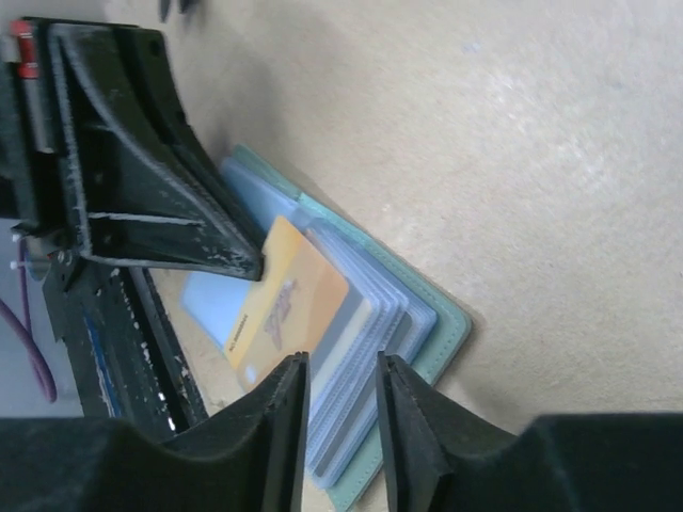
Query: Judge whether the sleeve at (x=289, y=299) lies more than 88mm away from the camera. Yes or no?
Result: Yes
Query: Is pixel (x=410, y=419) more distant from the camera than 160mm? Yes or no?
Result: No
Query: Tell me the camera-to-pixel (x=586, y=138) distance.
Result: Roughly 146mm
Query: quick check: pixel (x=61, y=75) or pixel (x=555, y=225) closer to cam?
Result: Pixel (x=555, y=225)
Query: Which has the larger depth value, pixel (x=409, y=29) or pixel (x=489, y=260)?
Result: Pixel (x=409, y=29)
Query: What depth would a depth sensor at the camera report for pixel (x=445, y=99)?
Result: Roughly 180mm
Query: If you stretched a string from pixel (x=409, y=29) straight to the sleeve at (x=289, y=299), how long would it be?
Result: Roughly 125mm
